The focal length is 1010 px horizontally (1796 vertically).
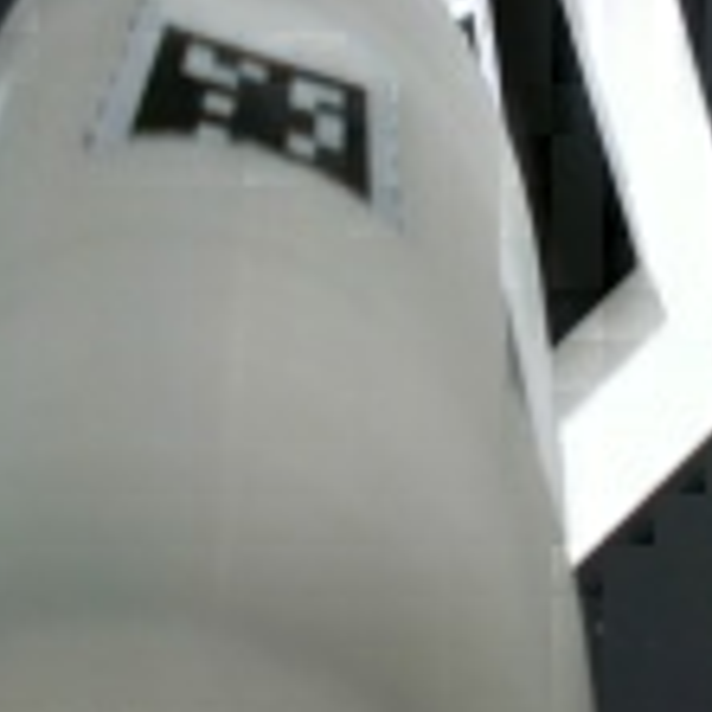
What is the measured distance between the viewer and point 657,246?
22.9 cm

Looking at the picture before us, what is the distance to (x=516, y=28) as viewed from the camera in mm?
251

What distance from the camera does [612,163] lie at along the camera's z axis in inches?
9.87

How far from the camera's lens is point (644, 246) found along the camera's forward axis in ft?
0.766

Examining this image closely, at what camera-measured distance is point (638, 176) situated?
0.227 metres

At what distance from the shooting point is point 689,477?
26.8 cm

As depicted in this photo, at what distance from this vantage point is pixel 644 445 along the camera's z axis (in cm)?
23.6

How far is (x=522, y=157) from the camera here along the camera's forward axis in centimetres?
25.5
